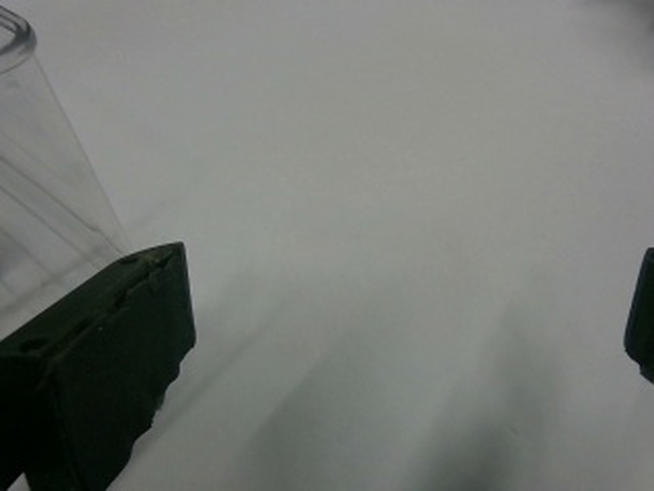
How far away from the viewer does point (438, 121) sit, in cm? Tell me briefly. Estimated at 20.6 cm.
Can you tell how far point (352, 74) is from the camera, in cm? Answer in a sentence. The depth is 22.9 cm.
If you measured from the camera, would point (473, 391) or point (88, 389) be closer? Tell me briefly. Point (88, 389), it seems.
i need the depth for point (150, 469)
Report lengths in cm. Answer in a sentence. The camera is 11.3 cm from point (150, 469).
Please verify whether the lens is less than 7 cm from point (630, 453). nope
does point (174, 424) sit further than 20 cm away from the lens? nope
